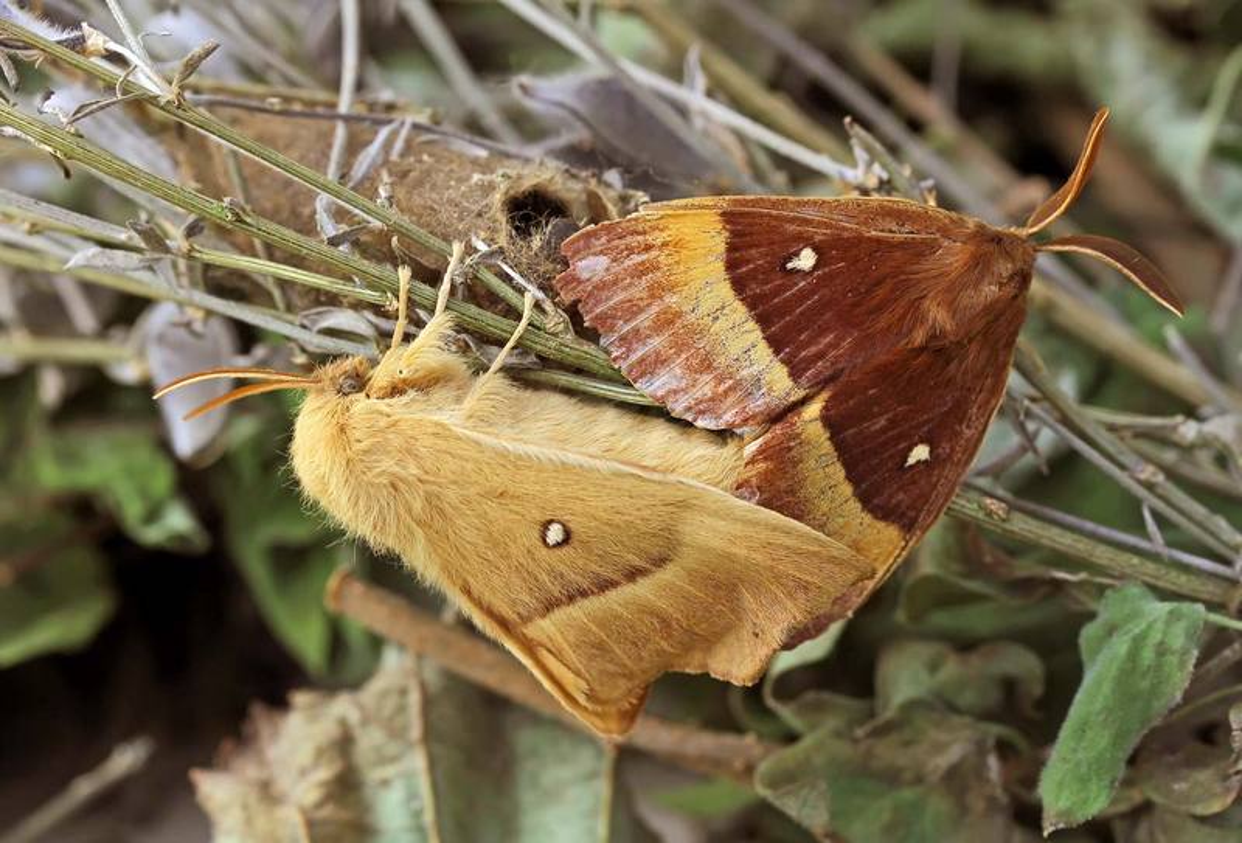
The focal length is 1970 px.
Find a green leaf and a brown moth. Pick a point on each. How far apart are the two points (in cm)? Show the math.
Green leaf: pixel (1117, 699), depth: about 13.4 cm
Brown moth: pixel (561, 522), depth: about 12.4 cm
Offset in the image plane: about 3.9 cm
Depth offset = 13.4 - 12.4 = 1.0 cm
Total distance = sqrt(offset in the image plane^2 + depth offset^2) = sqrt(3.9^2 + 1.0^2) = 4.0 cm
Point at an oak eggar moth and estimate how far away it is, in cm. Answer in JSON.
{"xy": [831, 337], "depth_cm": 12.4}
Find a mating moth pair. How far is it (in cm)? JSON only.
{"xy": [671, 499], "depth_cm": 12.3}
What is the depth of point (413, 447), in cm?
12.3
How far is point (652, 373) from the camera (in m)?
0.124
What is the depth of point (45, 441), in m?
0.185
